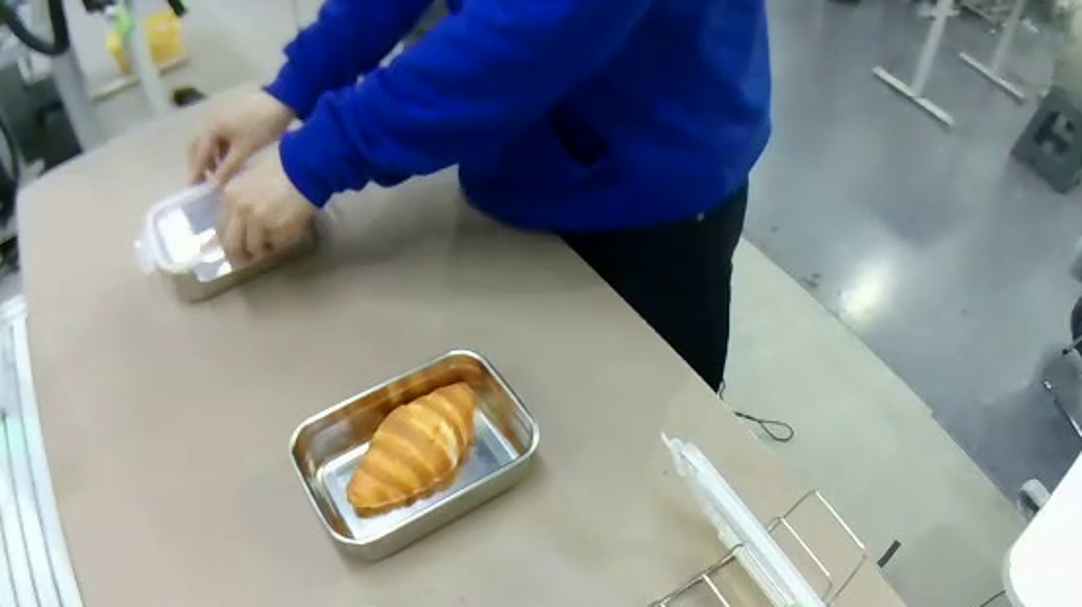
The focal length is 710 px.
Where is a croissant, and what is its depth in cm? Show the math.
Pixel: (418, 449)
Edge pixels: (351, 477), (473, 424)
Span in the image = √((473 - 351)² + (477 - 424)²) = 133 px
Real span ≈ 11.3 cm
Depth = focal length × real span / span in the image = 710 × 11.3 / 133 = 60.3 cm
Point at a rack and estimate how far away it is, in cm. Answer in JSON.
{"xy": [722, 602], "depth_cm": 54.2}
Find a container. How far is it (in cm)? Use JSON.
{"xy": [330, 441], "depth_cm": 59.1}
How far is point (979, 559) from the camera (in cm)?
149.1
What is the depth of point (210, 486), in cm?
59.1
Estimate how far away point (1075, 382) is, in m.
1.826
